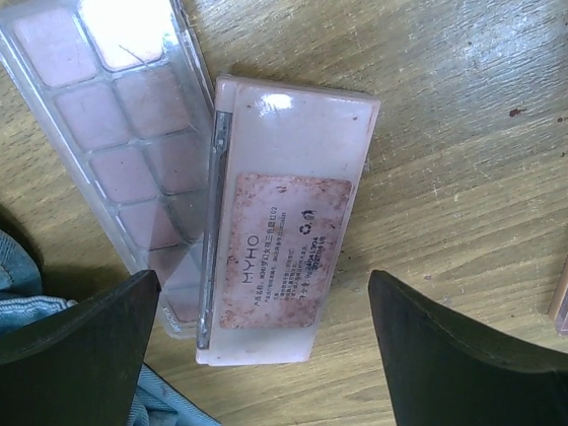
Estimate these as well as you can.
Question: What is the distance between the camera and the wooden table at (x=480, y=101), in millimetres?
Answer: 119 millimetres.

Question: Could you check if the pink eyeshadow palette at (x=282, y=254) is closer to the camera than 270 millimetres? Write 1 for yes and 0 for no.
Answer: 1

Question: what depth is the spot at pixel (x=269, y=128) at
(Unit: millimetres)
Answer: Around 108 millimetres.

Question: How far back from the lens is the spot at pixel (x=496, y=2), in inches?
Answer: Maybe 4.1 inches.

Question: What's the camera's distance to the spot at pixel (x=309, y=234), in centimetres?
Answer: The spot at pixel (x=309, y=234) sits about 12.7 centimetres away.

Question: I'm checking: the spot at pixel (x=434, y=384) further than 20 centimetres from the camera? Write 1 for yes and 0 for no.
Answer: 0

